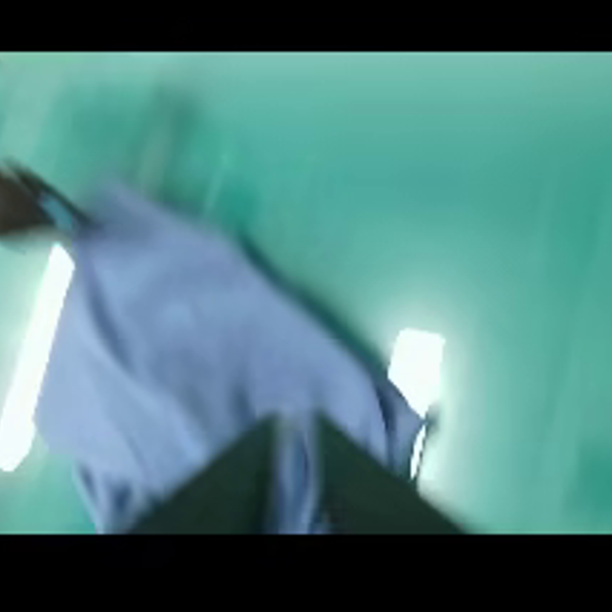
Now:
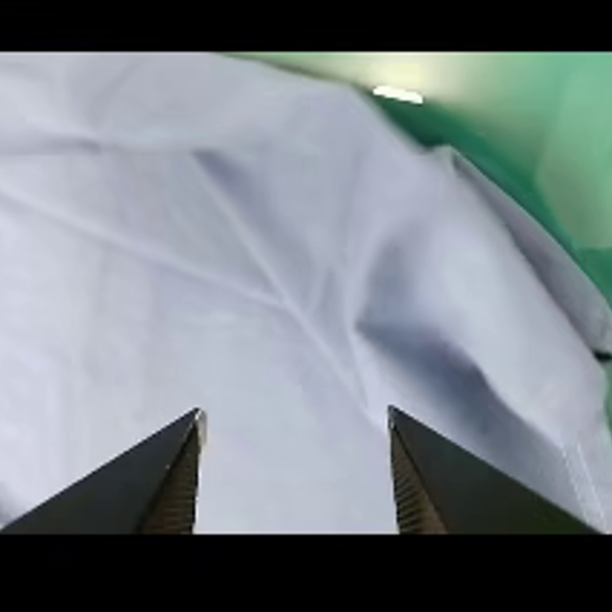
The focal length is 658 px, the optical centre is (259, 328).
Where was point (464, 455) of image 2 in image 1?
on the gripper
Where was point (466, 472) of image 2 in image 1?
on the gripper
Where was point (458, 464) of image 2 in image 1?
on the gripper
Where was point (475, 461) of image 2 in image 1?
on the gripper
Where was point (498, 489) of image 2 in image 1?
on the gripper
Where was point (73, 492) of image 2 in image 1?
on the gripper
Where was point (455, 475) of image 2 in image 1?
on the gripper
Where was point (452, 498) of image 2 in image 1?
on the gripper
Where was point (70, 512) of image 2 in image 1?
on the gripper
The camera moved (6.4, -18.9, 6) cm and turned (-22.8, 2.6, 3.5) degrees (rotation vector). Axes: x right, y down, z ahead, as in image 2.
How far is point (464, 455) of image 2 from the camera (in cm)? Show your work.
In image 1: it moves with the camera, so can't triangulate
Depth by eye ≈ 13.9 cm
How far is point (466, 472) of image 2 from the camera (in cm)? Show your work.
In image 1: it moves with the camera, so can't triangulate
Depth by eye ≈ 13.0 cm
